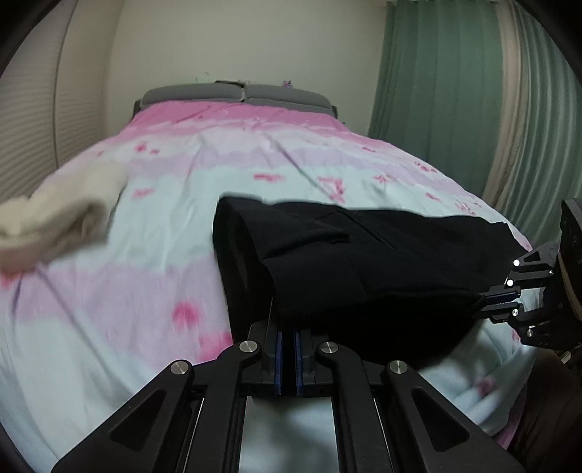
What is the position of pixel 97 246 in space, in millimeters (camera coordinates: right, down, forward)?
(-248, 0, 211)

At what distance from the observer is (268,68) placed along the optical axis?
1.696m

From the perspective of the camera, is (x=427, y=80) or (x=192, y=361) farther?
(x=427, y=80)

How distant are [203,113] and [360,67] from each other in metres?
1.981

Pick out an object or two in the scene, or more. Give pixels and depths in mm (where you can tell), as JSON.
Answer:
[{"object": "black pants", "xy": [364, 255]}, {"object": "grey headboard", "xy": [236, 93], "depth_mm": 1602}, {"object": "cream garment", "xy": [62, 218]}]

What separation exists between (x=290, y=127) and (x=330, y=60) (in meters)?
1.651

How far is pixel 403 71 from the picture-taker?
5.222 ft

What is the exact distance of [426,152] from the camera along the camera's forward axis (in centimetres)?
169.4

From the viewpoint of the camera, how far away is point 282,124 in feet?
3.665

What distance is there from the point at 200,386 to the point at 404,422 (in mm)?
65

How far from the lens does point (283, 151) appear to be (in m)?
0.585

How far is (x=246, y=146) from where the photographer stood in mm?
583

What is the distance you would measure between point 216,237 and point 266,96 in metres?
1.983

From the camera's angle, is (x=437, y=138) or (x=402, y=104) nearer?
(x=437, y=138)

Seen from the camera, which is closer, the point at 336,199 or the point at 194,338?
the point at 194,338

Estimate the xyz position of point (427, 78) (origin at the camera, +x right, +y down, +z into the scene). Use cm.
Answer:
(134.1, -163.4, 137.6)

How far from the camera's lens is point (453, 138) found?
138.6 centimetres

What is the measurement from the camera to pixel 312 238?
5.57 inches
